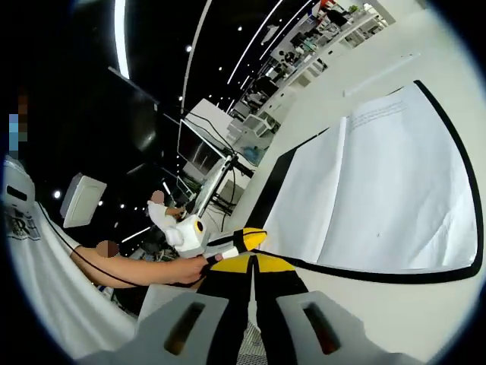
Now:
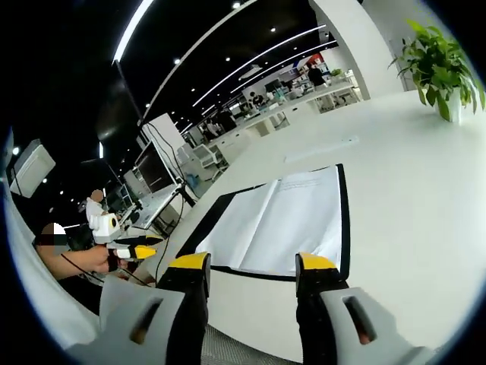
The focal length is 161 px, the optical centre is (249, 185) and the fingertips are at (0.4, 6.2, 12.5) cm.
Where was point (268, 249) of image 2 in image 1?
[363, 224]
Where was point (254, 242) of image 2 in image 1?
[338, 212]
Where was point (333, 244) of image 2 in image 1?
[464, 204]
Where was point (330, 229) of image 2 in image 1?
[455, 176]
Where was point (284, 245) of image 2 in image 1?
[389, 215]
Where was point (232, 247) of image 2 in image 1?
[305, 224]
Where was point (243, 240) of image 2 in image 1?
[321, 209]
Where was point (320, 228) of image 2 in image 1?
[439, 174]
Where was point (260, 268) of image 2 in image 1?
[351, 260]
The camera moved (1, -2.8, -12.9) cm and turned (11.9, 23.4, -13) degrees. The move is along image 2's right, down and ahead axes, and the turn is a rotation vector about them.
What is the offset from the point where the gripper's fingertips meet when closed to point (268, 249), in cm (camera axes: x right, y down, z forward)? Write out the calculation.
Match in image 1: (363, 224)
Lens distortion: too large to triangulate
Depth ~ 28.4 cm
Right of the camera ~ 3.6 cm
Down from the camera ~ 12.0 cm
From the fingertips = (right, down, depth) - fingertips = (3.6, 12.0, 28.4) - (0.4, 6.2, 12.5) = (3.2, 5.8, 15.9) cm
If I closed now, would that point be between the fingertips? no
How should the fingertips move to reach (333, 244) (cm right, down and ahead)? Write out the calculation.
Match in image 1: (464, 204)
Lens distortion: too large to triangulate
Depth ~ 21.6 cm
Right of the camera ~ 13.1 cm
Down from the camera ~ 9.1 cm
From the fingertips = (right, down, depth) - fingertips = (13.1, 9.1, 21.6) - (0.4, 6.2, 12.5) = (12.7, 2.9, 9.1) cm
If I closed now, would that point be between the fingertips? no
